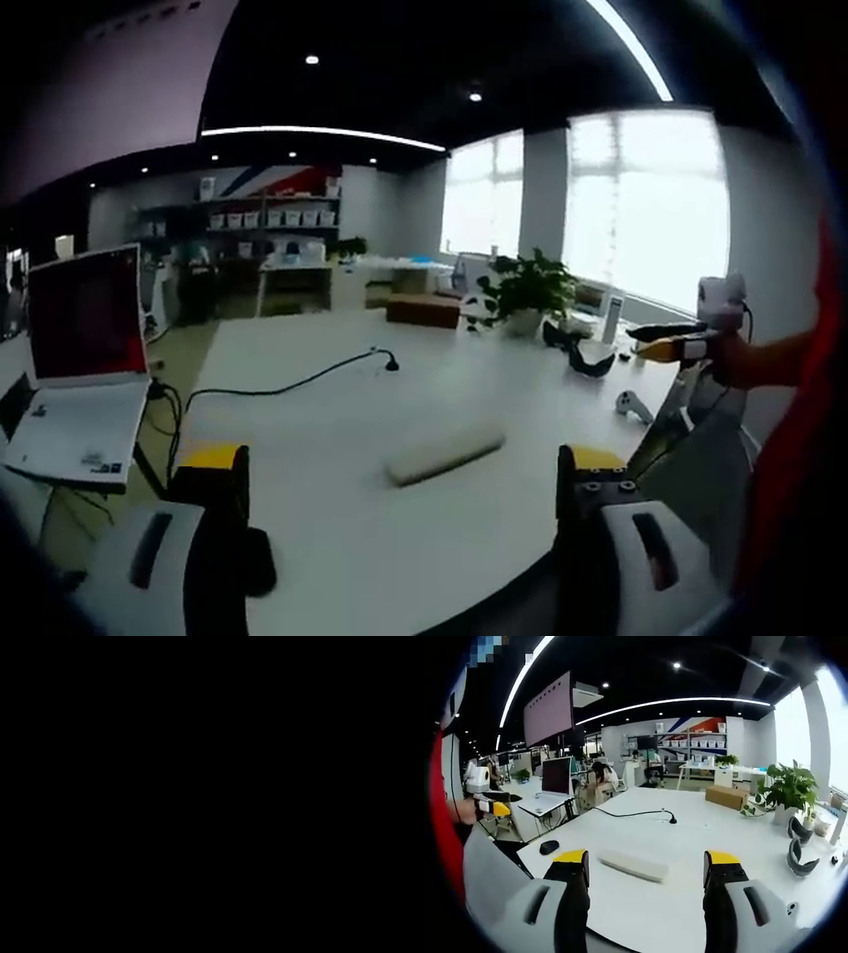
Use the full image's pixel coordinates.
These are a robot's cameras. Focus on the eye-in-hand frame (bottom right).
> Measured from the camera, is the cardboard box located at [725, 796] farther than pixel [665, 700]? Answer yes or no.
no
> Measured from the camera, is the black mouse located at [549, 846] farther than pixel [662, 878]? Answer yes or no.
yes
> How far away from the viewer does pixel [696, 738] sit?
537.9 cm
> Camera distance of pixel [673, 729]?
606.0 cm
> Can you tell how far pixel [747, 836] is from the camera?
48.6 cm
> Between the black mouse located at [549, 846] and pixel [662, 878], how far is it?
45.8 cm
